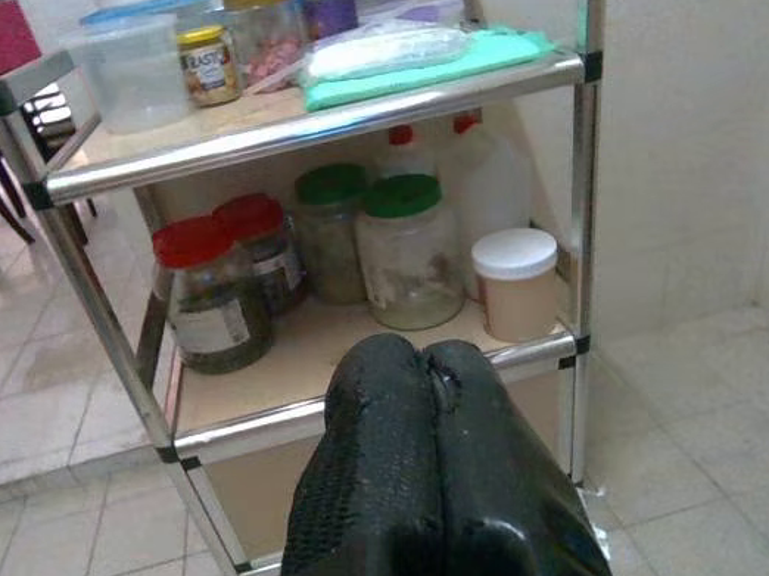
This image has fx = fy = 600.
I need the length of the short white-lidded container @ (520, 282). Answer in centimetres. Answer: around 14.9 centimetres
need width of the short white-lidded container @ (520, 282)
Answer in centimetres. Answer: around 9.5 centimetres
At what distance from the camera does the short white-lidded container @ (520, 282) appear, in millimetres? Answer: around 742 millimetres
